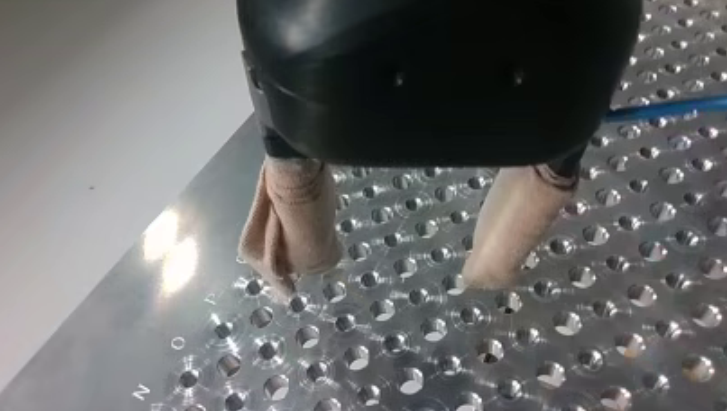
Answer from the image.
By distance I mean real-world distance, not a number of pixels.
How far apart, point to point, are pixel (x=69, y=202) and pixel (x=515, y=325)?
207 millimetres
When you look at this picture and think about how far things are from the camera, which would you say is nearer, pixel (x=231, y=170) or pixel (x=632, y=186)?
pixel (x=632, y=186)
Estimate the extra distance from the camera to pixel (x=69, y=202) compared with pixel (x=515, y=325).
73 millimetres
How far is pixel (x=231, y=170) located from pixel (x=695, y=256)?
194 millimetres
